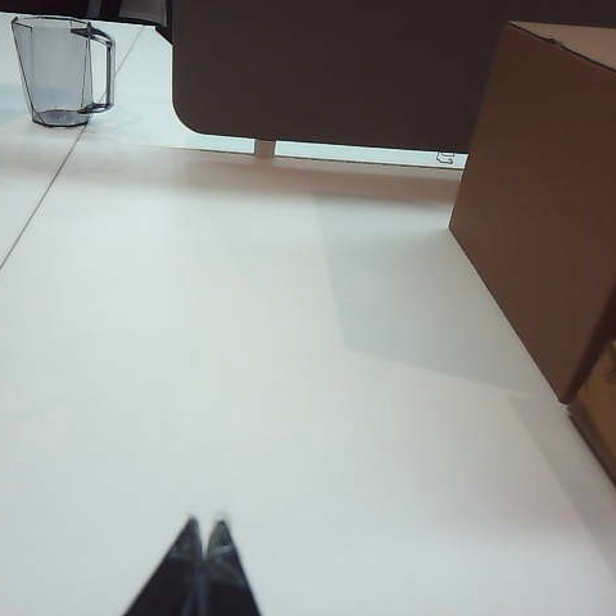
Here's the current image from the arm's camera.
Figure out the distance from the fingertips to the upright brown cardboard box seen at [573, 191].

33.1 cm

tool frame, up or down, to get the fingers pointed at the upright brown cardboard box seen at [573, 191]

down

